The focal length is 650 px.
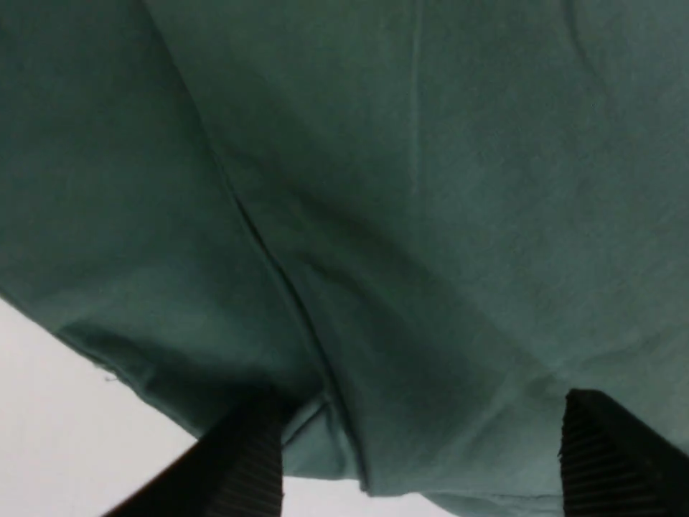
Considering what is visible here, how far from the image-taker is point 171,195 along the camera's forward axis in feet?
0.511

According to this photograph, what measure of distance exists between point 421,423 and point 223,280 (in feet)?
0.189

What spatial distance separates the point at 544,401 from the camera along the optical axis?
0.499 feet

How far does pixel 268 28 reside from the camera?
0.482 feet

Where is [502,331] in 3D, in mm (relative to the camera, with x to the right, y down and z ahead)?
(37, 17, 150)

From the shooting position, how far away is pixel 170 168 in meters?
0.155

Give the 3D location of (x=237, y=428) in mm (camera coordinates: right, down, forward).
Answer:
(-16, 26, 100)

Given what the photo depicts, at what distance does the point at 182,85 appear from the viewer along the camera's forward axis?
151mm

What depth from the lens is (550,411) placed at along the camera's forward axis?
152mm

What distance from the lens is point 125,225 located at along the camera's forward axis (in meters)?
0.159

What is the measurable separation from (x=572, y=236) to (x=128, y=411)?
0.119 m

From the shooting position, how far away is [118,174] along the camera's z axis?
15.7 centimetres

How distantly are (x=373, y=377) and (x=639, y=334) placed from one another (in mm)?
63

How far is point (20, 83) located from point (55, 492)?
0.343 ft

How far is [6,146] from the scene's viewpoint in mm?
160

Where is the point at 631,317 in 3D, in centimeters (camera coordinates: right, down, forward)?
(6.7, 1.4, 14.8)

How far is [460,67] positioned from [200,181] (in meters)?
0.064

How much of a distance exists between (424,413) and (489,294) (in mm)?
32
